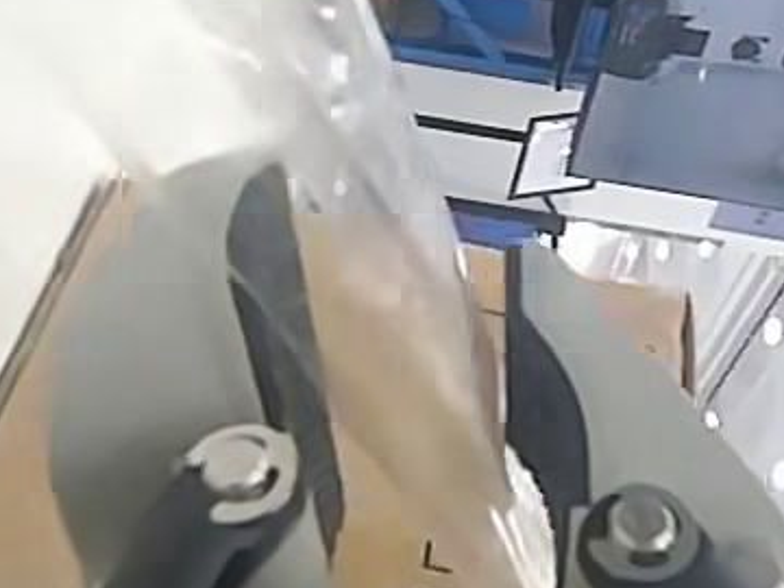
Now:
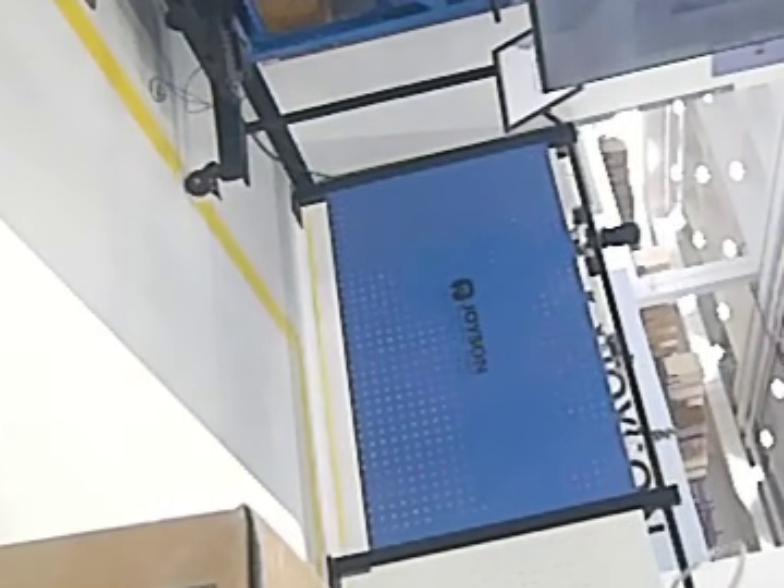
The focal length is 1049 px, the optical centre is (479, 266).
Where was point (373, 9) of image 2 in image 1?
[433, 36]
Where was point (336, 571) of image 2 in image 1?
hidden
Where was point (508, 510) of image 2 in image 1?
hidden
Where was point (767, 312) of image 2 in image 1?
hidden
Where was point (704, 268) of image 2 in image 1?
hidden
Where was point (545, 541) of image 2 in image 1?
out of view
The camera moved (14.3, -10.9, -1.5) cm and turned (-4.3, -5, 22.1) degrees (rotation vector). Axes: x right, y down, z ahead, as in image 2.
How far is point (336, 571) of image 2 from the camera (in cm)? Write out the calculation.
Match in image 1: hidden, so can't triangulate
Estimated depth ~ 339.1 cm
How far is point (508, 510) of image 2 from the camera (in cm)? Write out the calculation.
Match in image 1: hidden, so can't triangulate
Estimated depth ~ 338.6 cm
